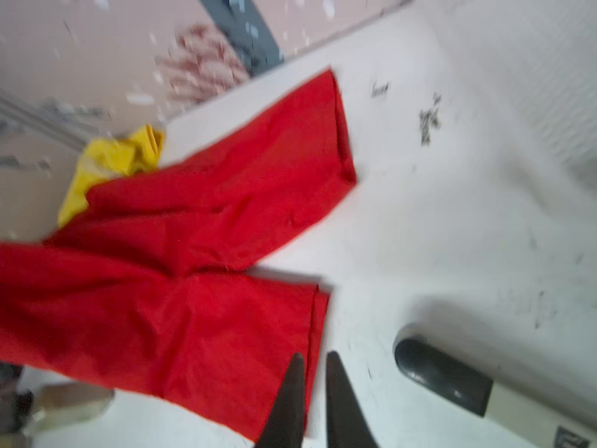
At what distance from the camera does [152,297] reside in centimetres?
37.7

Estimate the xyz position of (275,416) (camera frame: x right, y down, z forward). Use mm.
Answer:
(-6, 46, 66)

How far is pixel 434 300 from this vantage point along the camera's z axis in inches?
9.32

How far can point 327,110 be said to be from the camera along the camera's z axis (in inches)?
14.46

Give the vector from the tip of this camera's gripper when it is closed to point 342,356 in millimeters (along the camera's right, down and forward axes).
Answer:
(42, 81, 169)

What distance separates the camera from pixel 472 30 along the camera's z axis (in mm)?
306

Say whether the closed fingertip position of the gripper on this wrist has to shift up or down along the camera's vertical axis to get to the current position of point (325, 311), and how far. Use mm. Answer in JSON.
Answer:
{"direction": "down", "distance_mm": 40}

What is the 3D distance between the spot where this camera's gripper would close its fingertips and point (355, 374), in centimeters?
19.0

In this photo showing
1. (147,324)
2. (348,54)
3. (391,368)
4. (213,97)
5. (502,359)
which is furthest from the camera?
(213,97)

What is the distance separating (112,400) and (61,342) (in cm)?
12.3

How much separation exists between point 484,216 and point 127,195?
541 millimetres

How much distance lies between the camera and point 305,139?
0.36m

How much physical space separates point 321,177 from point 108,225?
0.36 m

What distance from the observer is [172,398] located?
0.33 m

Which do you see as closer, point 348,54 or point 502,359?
point 502,359

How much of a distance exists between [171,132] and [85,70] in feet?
0.66

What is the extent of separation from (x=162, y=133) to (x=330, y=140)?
0.45m

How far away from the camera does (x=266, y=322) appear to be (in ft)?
0.98

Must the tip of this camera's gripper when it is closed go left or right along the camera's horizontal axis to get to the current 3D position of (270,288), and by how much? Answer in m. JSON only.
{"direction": "left", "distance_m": 0.038}

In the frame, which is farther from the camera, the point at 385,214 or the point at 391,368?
the point at 385,214

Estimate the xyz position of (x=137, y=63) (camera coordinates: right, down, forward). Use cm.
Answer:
(-33.6, -31.7, 54.9)

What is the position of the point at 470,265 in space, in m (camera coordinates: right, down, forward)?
(0.166, 0.037, 0.231)

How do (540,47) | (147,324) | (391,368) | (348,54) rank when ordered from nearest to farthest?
(391,368)
(540,47)
(147,324)
(348,54)

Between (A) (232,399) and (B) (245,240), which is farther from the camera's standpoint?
(B) (245,240)

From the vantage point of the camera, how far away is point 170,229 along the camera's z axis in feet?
1.35

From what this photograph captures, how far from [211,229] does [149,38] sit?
0.40 meters

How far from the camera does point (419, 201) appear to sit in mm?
273
